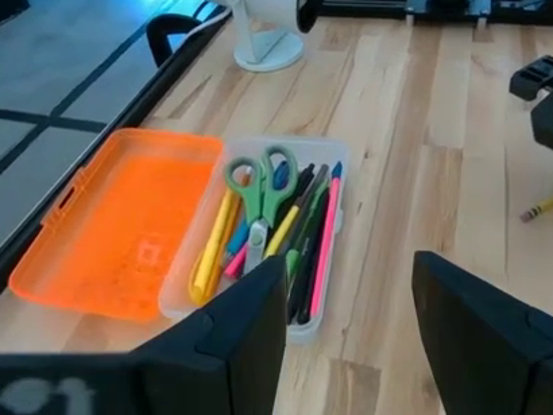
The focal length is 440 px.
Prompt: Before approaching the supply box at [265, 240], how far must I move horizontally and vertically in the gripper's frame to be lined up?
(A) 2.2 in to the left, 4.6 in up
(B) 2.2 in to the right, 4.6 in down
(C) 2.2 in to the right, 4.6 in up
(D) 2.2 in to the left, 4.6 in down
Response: D

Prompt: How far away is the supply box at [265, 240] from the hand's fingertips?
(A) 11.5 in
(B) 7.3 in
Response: A

